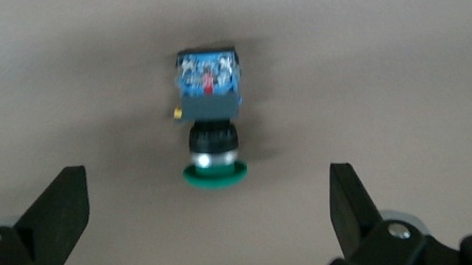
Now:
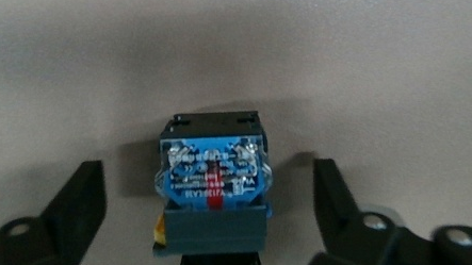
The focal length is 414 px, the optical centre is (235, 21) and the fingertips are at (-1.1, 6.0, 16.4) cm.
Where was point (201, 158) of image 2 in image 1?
[200, 66]
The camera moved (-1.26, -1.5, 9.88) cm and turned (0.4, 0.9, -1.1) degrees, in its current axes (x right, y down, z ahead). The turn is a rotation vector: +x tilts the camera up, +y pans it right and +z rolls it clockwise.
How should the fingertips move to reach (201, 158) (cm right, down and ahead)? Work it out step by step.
Match in image 1: (200, 66)
Lens distortion: small
Without the rotation = (200, 66) rotated by (-0.4, -0.9, 1.1) degrees = (193, 68)
Disparity in y = 68 − 158 = -90 px
Pixels from centre = 68 − 21 = 47 px
Depth = (focal length × move down − pixels from centre × move ahead) / disparity = (414 × (-1.5) − 47 × 9.88) / (-90) = (-621 − 464.36) / (-90) = -1085.36 / (-90) = 12.1 cm
Right of the camera = (x − centre x) × depth / focal length = (201 − 235) × 12.1 / 414 = -1.0 cm
Down from the camera = (y − centre y) × depth / focal length = (158 − 21) × 12.1 / 414 = 4.0 cm
From the fingertips = (right, down, depth) − fingertips = (-1.0, 4.0, 12.1) − (-1.1, 6.0, 16.4) = (0.1, -2.0, -4.3) cm
Would closing now pinch that exact spot? no
